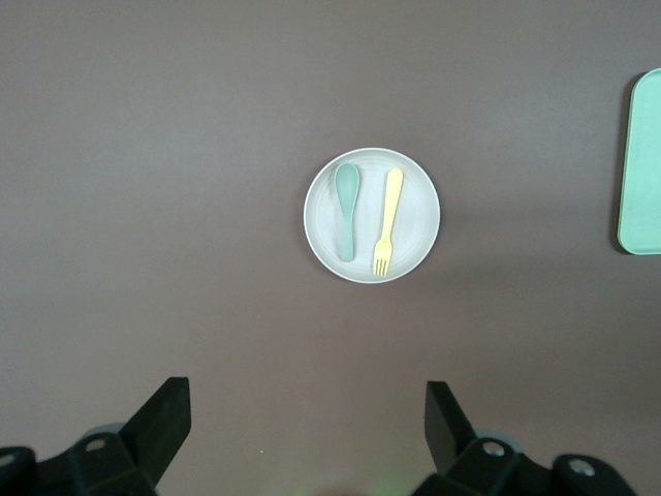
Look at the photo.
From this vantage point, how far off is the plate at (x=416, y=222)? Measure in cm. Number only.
60.9

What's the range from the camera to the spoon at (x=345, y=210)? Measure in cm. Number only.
59.6

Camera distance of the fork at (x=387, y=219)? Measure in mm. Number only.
603

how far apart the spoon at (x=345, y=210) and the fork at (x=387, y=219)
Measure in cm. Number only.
6.6

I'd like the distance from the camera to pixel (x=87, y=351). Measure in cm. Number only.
66.0

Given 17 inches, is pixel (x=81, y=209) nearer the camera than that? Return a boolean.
False

